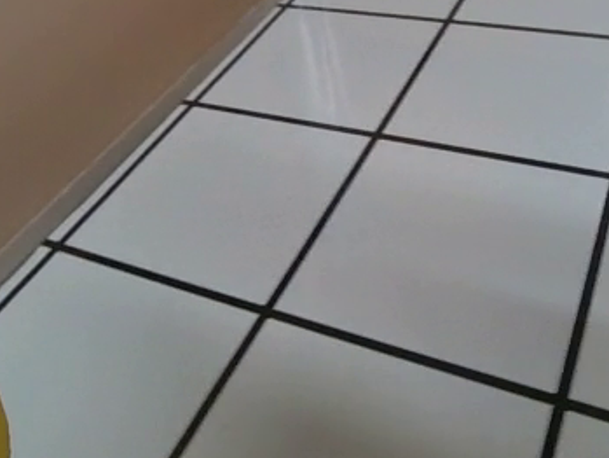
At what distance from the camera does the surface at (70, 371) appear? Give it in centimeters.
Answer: From the viewpoint of this photo, the surface at (70, 371) is 24.1 centimeters away.
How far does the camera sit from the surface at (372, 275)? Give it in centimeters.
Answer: The surface at (372, 275) lies at roughly 24.6 centimeters from the camera.
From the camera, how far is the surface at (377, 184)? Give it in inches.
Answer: The surface at (377, 184) is at a depth of 11.0 inches.
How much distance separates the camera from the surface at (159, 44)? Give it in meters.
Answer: The range from the camera to the surface at (159, 44) is 0.416 meters.
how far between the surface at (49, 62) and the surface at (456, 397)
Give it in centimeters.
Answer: The surface at (49, 62) and the surface at (456, 397) are 26.1 centimeters apart.
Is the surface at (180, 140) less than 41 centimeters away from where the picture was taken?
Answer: Yes.
